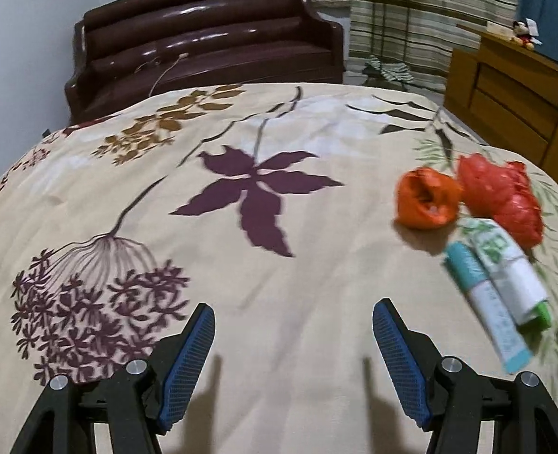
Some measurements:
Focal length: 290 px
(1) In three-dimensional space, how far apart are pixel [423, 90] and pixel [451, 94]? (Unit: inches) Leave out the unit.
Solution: 16.2
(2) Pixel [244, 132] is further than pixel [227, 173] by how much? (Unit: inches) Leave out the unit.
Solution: 1.9
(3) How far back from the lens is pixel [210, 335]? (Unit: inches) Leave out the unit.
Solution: 4.3
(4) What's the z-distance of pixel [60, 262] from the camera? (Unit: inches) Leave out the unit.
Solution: 7.1
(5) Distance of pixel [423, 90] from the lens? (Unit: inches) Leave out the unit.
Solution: 80.3
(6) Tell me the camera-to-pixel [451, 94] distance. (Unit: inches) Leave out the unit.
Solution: 66.0
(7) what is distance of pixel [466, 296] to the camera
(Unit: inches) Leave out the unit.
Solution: 5.8
